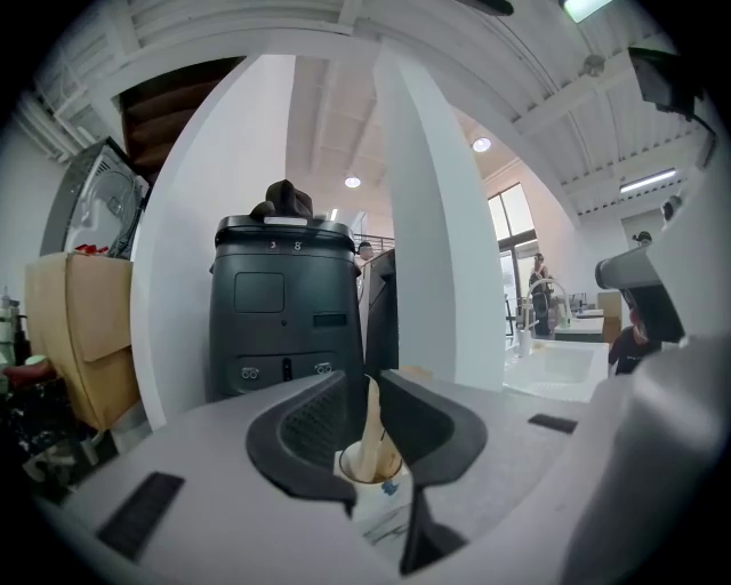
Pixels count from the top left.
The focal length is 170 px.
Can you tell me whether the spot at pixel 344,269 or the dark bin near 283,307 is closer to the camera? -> the dark bin near 283,307
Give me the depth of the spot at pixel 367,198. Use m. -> approximately 6.137 m
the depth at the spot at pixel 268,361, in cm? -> approximately 46.0 cm
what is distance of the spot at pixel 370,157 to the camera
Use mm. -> approximately 4515 mm
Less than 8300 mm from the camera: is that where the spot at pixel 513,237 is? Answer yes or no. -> yes
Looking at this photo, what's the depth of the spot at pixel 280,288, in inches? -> approximately 19.5 in
